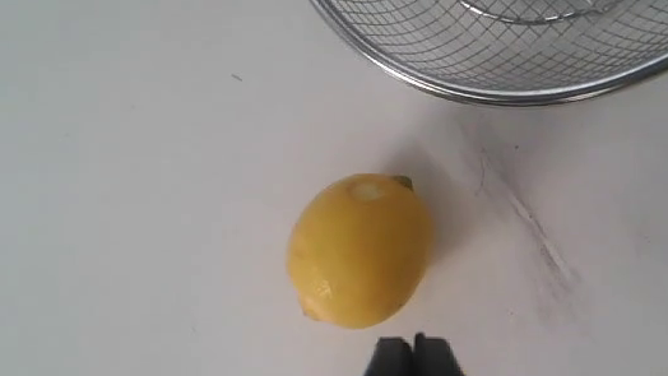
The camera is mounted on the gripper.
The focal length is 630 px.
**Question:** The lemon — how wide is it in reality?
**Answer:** About 0.060 m

